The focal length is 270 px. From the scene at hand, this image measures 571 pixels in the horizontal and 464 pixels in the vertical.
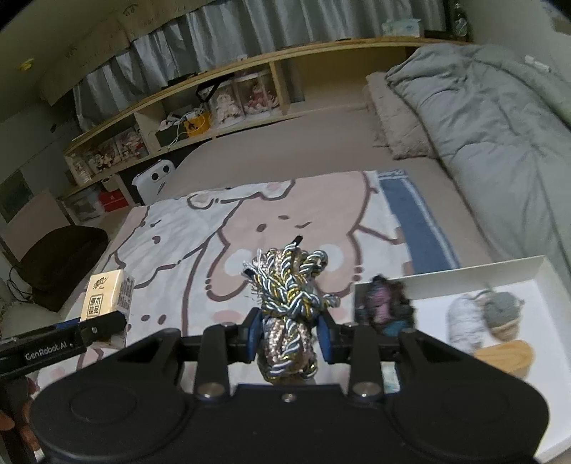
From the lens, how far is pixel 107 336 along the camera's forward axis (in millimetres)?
156

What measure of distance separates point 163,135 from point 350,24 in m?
1.099

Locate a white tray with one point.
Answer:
(542, 281)

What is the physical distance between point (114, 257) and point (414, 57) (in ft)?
3.267

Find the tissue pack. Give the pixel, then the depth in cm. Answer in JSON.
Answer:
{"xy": [106, 298], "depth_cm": 18.8}

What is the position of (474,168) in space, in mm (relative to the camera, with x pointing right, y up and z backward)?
(376, 161, -434)

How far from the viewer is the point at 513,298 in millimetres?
237

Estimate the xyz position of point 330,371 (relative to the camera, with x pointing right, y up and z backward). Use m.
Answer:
(0.047, -0.151, -0.295)

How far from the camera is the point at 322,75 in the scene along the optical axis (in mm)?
1101

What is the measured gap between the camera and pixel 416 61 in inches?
21.88

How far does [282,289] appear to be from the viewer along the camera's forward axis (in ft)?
0.434

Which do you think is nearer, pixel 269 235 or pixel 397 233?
pixel 397 233

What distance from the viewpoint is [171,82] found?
0.942 m

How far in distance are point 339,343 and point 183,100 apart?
151.8 cm

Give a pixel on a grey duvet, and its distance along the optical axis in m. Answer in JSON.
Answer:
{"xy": [500, 125], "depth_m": 0.423}

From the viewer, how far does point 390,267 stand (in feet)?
1.267

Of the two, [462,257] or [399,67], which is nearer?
[462,257]

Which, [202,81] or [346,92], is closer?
[202,81]

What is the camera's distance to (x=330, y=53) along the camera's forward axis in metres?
1.016

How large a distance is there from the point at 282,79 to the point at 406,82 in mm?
623
